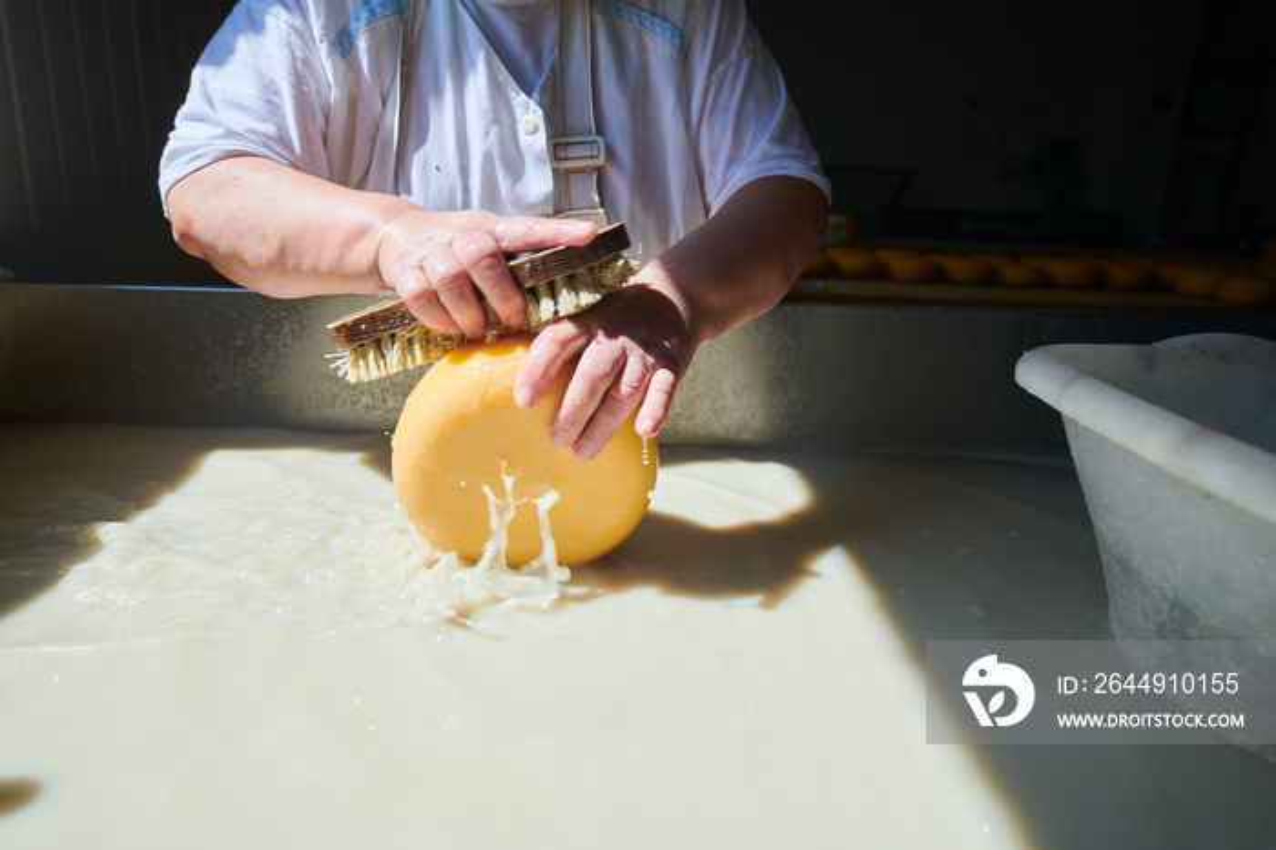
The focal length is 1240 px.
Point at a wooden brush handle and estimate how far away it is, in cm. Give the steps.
Pixel: (518, 269)
Edge pixels: (329, 334), (627, 236)
Span in the image = sqrt((627 - 329)**2 + (334 - 236)**2) = 314 px
Actual span ~ 20.8 cm
Depth = focal length * actual span / span in the image = 1240 * 20.8 / 314 = 82.1 cm
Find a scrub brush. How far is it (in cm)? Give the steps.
Pixel: (540, 285)
Edge pixels: (336, 362), (627, 259)
Span in the image = sqrt((627 - 336)**2 + (362 - 259)**2) = 309 px
Actual span ~ 20.8 cm
Depth = focal length * actual span / span in the image = 1240 * 20.8 / 309 = 83.5 cm
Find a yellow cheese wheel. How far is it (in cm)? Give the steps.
Pixel: (516, 449)
Edge pixels: (400, 414), (640, 520)
Span in the image = sqrt((640 - 400)**2 + (520 - 414)**2) = 262 px
Actual span ~ 18.2 cm
Depth = focal length * actual span / span in the image = 1240 * 18.2 / 262 = 86.1 cm
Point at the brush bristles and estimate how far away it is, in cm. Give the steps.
Pixel: (436, 345)
Edge pixels: (338, 371), (633, 272)
Span in the image = sqrt((633 - 338)**2 + (371 - 272)**2) = 311 px
Actual span ~ 21.3 cm
Depth = focal length * actual span / span in the image = 1240 * 21.3 / 311 = 84.9 cm
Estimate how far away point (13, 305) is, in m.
1.196
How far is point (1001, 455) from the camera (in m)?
1.217
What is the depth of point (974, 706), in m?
0.768
